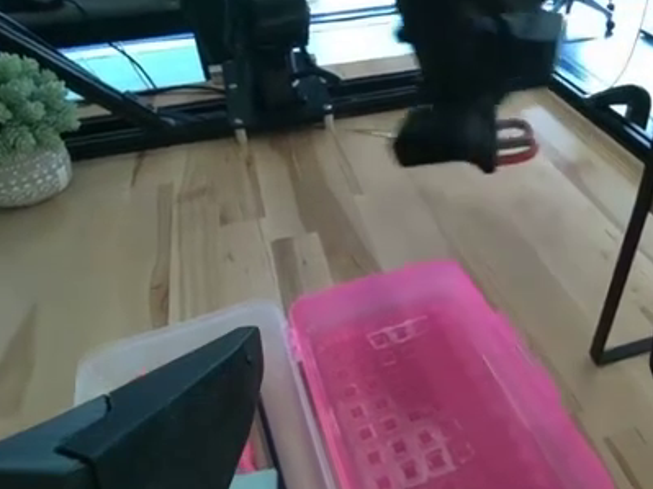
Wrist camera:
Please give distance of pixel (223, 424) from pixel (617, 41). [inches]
about 149.1 inches
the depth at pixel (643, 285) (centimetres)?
about 40.1 centimetres
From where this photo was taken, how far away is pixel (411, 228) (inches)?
about 19.7 inches
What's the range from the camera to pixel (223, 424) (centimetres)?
about 9.1 centimetres
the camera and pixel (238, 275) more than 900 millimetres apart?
no
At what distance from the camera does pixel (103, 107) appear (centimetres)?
about 64.3 centimetres
